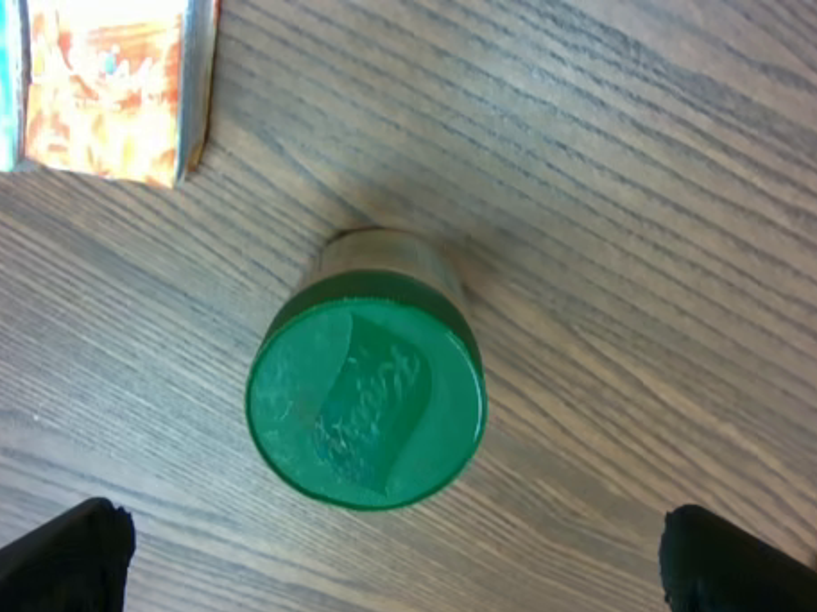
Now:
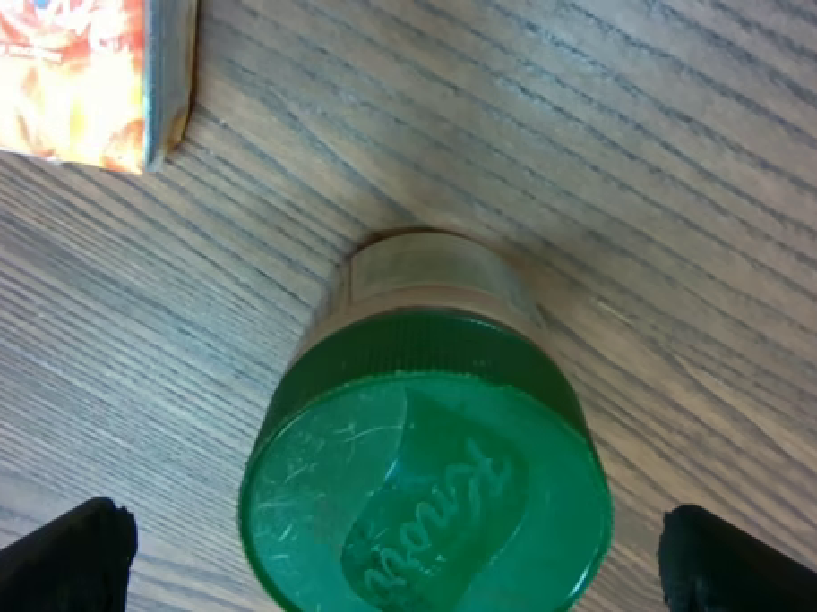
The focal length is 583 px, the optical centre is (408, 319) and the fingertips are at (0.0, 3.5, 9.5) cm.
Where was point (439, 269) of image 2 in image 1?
[382, 249]
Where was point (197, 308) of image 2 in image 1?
[207, 291]
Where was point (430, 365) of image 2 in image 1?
[365, 295]
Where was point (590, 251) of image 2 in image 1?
[501, 243]
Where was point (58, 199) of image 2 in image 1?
[103, 208]
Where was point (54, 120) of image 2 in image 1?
[111, 150]
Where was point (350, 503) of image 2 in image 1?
[317, 392]
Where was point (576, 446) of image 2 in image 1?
[459, 348]
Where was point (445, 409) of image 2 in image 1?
[375, 325]
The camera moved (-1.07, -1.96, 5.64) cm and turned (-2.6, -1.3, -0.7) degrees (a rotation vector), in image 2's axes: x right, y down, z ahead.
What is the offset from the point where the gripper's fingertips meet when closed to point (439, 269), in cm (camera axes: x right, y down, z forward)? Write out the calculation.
In image 1: (382, 249)
Lens distortion: small
With the camera's turn undone = (382, 249) rotated by (2.6, 1.3, 0.7) degrees = (396, 222)
Disparity in y = 222 − 269 = -47 px
Pixels from centre = 222 − 319 = -97 px
Depth = (focal length × move down − pixels from centre × move ahead) / disparity = (583 × (-1.96) − (-97) × 5.64) / (-47) = (-1142.68 − (-547.08)) / (-47) = -595.6 / (-47) = 12.7 cm
Right of the camera = (x − centre x) × depth / focal length = (439 − 408) × 12.7 / 583 = 0.7 cm
Down from the camera = (y − centre y) × depth / focal length = (269 − 319) × 12.7 / 583 = -1.1 cm
Offset = (right, down, depth) − fingertips = (0.7, -1.1, 12.7) − (0.0, 3.5, 9.5) = (0.7, -4.6, 3.2) cm
Between the fingers? no
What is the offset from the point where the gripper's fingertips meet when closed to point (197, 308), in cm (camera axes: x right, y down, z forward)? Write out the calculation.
In image 1: (207, 291)
Lens distortion: small
With the camera's turn undone = (207, 291) rotated by (2.6, 1.3, 0.7) degrees = (222, 262)
Disparity in y = 262 − 308 = -46 px
Pixels from centre = 262 − 319 = -57 px
Depth = (focal length × move down − pixels from centre × move ahead) / disparity = (583 × (-1.96) − (-57) × 5.64) / (-46) = (-1142.68 − (-321.48)) / (-46) = -821.2 / (-46) = 17.9 cm
Right of the camera = (x − centre x) × depth / focal length = (197 − 408) × 17.9 / 583 = -6.5 cm
Down from the camera = (y − centre y) × depth / focal length = (308 − 319) × 17.9 / 583 = -0.3 cm
Offset = (right, down, depth) − fingertips = (-6.5, -0.3, 17.9) − (0.0, 3.5, 9.5) = (-6.5, -3.8, 8.4) cm
Between the fingers? no
